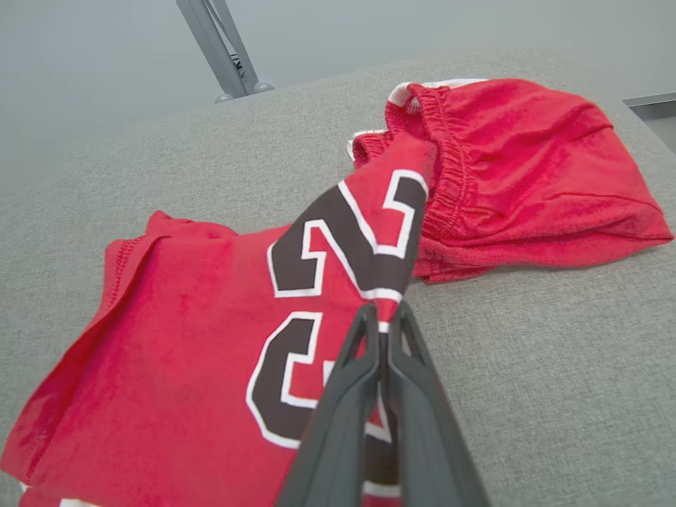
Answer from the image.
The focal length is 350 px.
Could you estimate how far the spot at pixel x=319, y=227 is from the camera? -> The camera is 133mm from the spot at pixel x=319, y=227.
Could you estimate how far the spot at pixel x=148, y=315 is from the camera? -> The camera is 202mm from the spot at pixel x=148, y=315.
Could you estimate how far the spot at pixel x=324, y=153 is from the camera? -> The camera is 292mm from the spot at pixel x=324, y=153.
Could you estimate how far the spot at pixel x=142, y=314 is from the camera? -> The camera is 204mm from the spot at pixel x=142, y=314.
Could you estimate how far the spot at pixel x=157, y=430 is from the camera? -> The camera is 167mm from the spot at pixel x=157, y=430.
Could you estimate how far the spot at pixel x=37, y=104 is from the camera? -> The camera is 676mm from the spot at pixel x=37, y=104.
